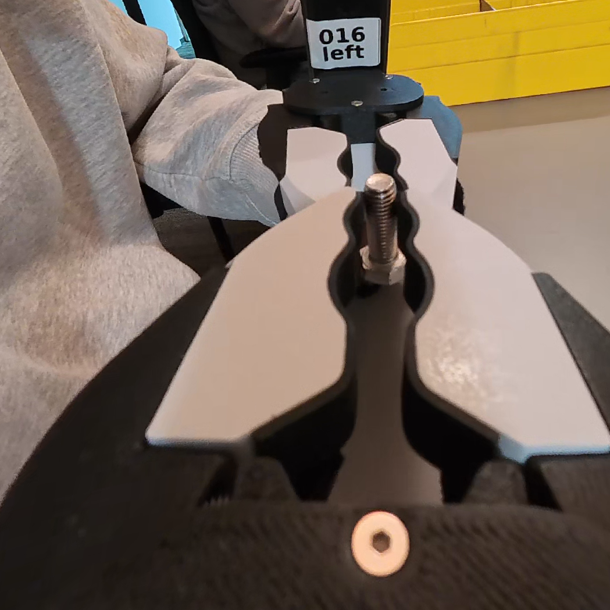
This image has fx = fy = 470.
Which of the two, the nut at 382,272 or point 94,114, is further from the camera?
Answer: point 94,114
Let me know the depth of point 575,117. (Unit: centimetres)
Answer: 41.9
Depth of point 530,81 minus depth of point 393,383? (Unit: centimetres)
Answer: 21.4
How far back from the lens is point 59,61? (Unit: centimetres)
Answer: 30.6
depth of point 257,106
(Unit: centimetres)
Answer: 34.4
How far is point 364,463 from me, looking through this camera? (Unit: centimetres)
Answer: 22.0
